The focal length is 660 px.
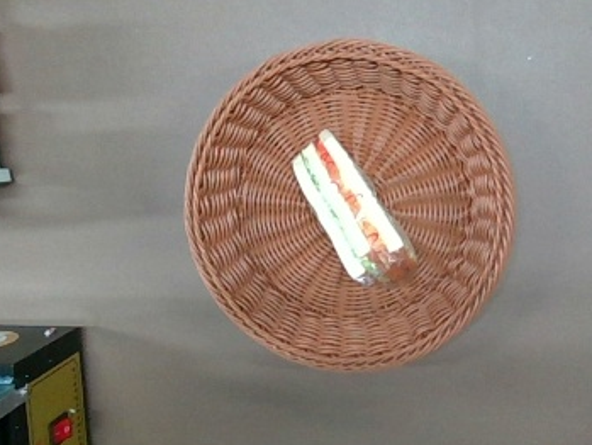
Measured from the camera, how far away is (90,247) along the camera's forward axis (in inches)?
27.10

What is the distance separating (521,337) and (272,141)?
0.307 m

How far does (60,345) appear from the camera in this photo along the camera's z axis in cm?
65.6

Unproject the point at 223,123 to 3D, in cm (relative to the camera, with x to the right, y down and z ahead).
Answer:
(-6.2, -8.7, 60.0)

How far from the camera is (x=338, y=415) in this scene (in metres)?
0.666

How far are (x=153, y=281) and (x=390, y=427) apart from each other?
28.1 cm

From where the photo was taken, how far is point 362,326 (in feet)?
2.051

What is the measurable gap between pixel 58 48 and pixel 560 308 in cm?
54.3

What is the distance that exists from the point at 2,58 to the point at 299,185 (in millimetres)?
311

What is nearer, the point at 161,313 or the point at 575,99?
the point at 575,99

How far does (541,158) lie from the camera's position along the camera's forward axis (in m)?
0.598

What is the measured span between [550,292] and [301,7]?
35.9 centimetres

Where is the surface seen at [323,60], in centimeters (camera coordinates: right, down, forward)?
(2.5, -13.9, 57.3)

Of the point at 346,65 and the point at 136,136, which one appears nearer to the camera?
the point at 346,65

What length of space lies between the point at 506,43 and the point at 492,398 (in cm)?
34.5

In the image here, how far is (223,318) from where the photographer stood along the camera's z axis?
0.674 metres

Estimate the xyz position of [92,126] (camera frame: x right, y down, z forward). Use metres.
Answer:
(-0.193, -0.091, 0.672)

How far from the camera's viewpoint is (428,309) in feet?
1.987

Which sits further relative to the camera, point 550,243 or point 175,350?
point 175,350

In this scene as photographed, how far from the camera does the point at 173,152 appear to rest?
0.661 meters

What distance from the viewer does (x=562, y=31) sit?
58.2 cm
